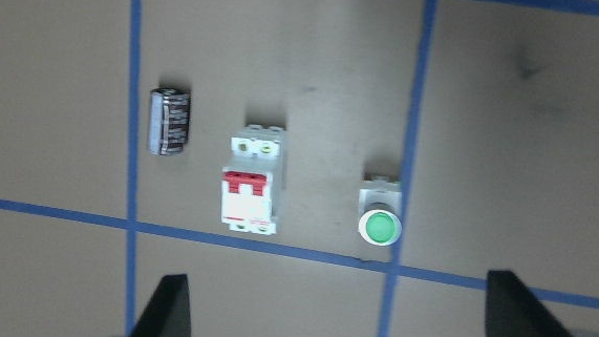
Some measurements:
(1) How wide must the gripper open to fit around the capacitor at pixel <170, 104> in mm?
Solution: roughly 33 millimetres
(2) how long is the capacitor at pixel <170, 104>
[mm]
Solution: roughly 59 millimetres
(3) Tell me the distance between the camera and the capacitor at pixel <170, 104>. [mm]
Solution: roughly 415 millimetres
